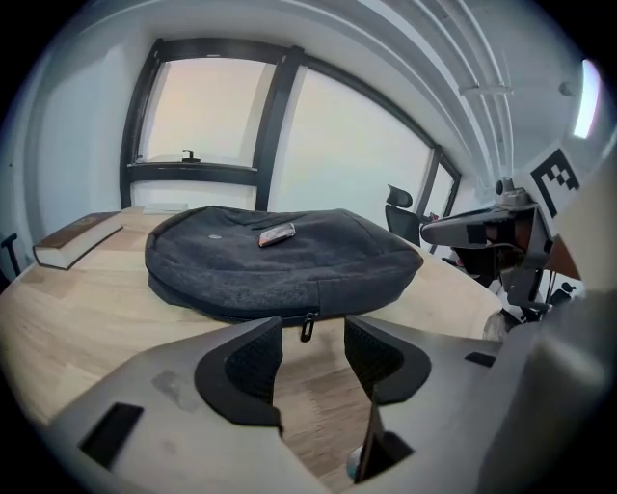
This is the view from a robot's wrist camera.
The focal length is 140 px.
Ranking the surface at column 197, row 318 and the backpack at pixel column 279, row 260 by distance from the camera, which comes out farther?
backpack at pixel column 279, row 260
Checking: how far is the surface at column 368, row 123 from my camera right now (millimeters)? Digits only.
861
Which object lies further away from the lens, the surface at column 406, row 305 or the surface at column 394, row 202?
surface at column 394, row 202
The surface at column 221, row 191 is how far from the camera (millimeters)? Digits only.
749
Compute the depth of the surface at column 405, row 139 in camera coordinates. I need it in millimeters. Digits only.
1017
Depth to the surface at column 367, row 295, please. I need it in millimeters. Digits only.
156
